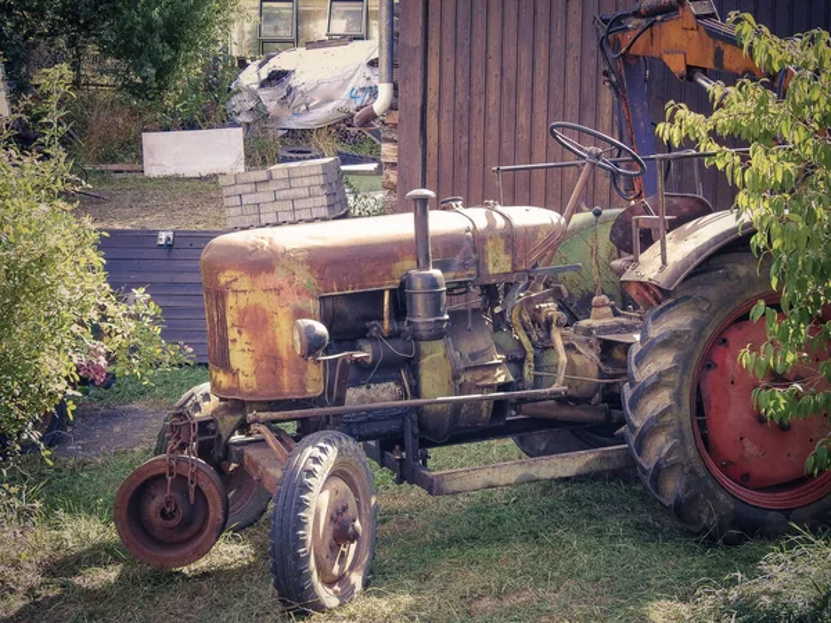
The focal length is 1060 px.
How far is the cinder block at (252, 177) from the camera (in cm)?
935.2
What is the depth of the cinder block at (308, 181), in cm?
925.0
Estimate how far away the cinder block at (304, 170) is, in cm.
923.4
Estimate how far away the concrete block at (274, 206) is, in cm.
936.7
